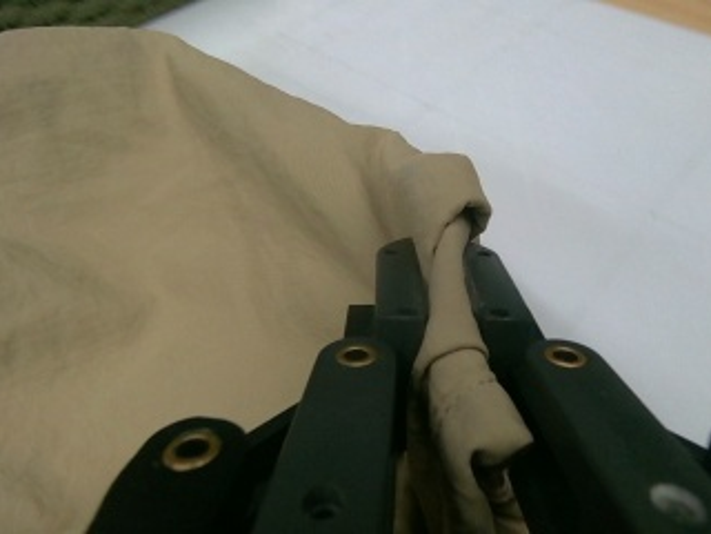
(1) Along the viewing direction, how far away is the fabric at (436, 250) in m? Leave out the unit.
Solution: 0.097
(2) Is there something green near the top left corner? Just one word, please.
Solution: Yes
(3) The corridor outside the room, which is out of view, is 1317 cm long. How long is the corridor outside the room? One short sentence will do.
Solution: The corridor is 1317 cm long.
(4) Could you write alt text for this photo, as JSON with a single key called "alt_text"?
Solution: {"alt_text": "A fold of tan cloth pinched between black gripper fingers above a white surface"}
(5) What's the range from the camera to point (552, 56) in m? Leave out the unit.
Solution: 0.270
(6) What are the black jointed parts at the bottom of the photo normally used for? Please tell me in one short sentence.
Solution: They are normally used for gripping and holding objects.
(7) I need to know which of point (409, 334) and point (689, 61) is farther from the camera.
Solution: point (689, 61)
